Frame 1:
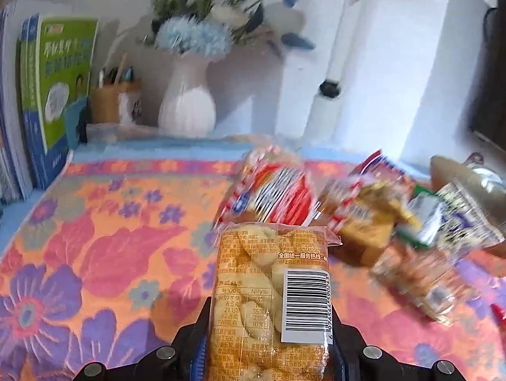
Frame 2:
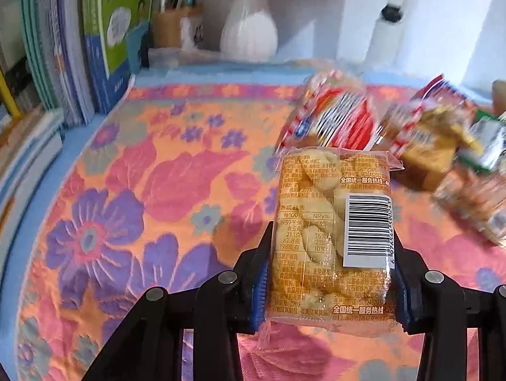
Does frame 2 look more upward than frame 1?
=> No.
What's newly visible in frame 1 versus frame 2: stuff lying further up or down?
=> Up.
